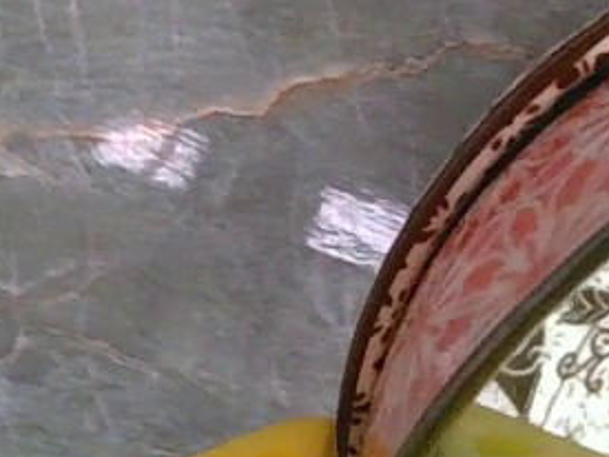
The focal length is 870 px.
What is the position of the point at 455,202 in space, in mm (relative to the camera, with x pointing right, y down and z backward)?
(15, -2, -84)

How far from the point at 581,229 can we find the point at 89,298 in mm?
117

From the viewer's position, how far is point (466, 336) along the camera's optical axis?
67 mm

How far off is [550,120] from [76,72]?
0.090 m

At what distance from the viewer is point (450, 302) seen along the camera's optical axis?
72mm

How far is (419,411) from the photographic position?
2.70 inches

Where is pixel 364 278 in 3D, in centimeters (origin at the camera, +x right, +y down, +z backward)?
(1.1, 0.9, -15.6)

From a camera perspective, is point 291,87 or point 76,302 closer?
point 291,87

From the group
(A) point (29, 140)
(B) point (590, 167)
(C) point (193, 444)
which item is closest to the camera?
(B) point (590, 167)

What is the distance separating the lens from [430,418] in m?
0.067

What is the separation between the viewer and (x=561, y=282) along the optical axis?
0.204 ft

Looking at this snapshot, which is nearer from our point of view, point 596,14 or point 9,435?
point 596,14

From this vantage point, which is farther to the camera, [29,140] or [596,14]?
[29,140]

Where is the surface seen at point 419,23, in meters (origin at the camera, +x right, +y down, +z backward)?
(0.018, -0.032, -0.135)

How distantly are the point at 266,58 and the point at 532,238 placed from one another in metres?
0.082

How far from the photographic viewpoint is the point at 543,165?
0.075 m

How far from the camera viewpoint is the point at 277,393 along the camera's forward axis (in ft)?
0.557

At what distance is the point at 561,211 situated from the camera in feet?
0.220

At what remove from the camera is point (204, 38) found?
0.140 metres

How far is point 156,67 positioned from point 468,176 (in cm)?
7.5

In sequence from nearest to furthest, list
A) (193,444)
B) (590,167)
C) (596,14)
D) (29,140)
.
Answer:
(590,167)
(596,14)
(29,140)
(193,444)
